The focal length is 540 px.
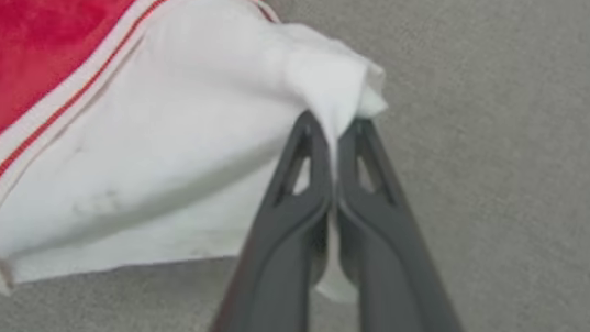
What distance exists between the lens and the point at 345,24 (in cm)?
31.4

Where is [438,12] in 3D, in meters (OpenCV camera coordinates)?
(0.092, -0.098, 0.327)

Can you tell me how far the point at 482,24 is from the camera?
329 millimetres

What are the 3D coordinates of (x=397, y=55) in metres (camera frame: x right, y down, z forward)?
(0.061, -0.066, 0.312)

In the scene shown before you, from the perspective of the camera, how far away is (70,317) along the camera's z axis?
0.259m

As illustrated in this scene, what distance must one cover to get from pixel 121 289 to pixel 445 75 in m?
0.209

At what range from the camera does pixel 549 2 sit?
0.346 metres

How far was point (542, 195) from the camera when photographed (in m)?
0.295

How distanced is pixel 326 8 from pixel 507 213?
6.22 inches

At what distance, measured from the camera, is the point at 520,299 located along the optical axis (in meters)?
0.276

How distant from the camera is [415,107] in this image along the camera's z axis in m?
0.302

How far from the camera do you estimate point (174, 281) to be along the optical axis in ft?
0.868

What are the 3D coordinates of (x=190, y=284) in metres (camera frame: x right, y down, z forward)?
(-0.049, 0.055, 0.265)

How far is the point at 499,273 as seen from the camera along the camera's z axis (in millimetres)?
279
